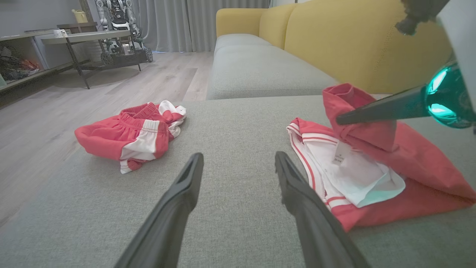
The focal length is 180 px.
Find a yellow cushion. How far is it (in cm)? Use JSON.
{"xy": [275, 17], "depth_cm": 172.1}
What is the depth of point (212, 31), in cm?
333.4
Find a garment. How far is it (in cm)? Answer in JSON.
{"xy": [128, 139], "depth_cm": 25.9}
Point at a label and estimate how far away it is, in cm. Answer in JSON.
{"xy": [343, 148], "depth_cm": 23.6}
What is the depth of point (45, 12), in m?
1.95
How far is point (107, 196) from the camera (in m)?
0.24
